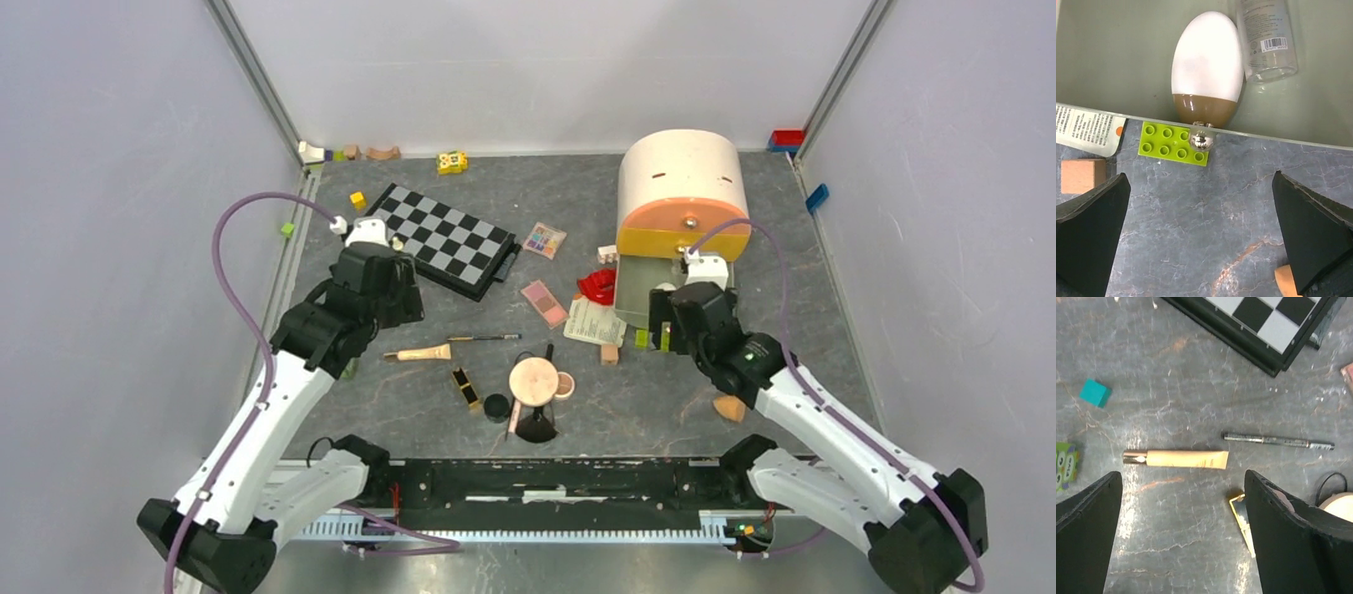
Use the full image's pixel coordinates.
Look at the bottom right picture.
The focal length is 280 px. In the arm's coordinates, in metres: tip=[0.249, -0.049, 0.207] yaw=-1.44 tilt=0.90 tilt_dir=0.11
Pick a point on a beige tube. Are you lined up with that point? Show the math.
Beige tube: at (1185, 459)
Spot straight below the gripper: (1179, 460)
Error right in the picture ≈ 0.007 m
Error up in the picture ≈ 0.001 m
Picture right, in the arm's axes = (cos(yaw), sin(yaw)) = (cos(-1.44), sin(-1.44)) = (0.130, -0.991)
Picture up, in the arm's axes = (-sin(yaw), cos(yaw)) = (0.991, 0.130)
Move = error right × picture right + error up × picture up = 0.007 × (0.130, -0.991) + 0.001 × (0.991, 0.130) = (0.002, -0.007) m
New position = tip + move = (0.249, -0.049) + (0.002, -0.007) = (0.251, -0.056) m
Distance to move = √(0.002² + (-0.007)²) = 0.007 m
Lined up (within 0.02 m)? 0.007 < 0.02, so yes
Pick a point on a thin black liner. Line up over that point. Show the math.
Thin black liner: at (1277, 441)
Spot straight below the gripper: (1179, 460)
Error right in the picture ≈ 0.122 m
Error up in the picture ≈ 0.022 m
Picture right, in the arm's axes = (cos(yaw), sin(yaw)) = (cos(-1.44), sin(-1.44)) = (0.130, -0.991)
Picture up, in the arm's axes = (-sin(yaw), cos(yaw)) = (0.991, 0.130)
Move = error right × picture right + error up × picture up = 0.122 × (0.130, -0.991) + 0.022 × (0.991, 0.130) = (0.038, -0.118) m
New position = tip + move = (0.249, -0.049) + (0.038, -0.118) = (0.287, -0.167) m
Distance to move = √(0.038² + (-0.118)²) = 0.124 m
Lined up to begin with (within 0.02 m)? 0.124 ≥ 0.02, so no
